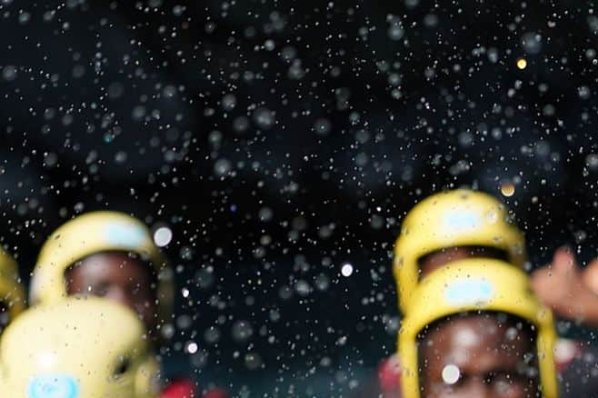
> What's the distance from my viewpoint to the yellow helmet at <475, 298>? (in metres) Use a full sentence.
In camera coordinates, the yellow helmet at <475, 298> has a depth of 4.28 m.
